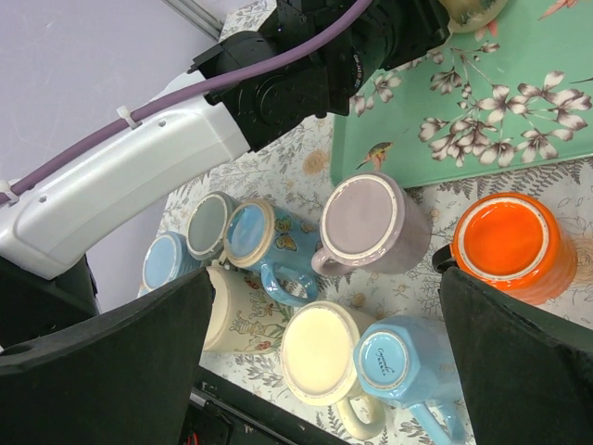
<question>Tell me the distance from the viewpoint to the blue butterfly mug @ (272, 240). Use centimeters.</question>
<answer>The camera is 45 cm from the blue butterfly mug @ (272, 240).</answer>
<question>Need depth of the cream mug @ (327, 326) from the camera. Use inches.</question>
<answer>Approximately 16 in.</answer>
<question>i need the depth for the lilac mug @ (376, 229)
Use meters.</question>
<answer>I'd say 0.40 m.</answer>
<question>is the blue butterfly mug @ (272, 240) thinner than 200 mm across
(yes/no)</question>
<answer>yes</answer>
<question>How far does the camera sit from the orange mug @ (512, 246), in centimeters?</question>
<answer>32 cm from the camera.</answer>
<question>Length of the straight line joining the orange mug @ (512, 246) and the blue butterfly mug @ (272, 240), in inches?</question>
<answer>Approximately 10 in.</answer>
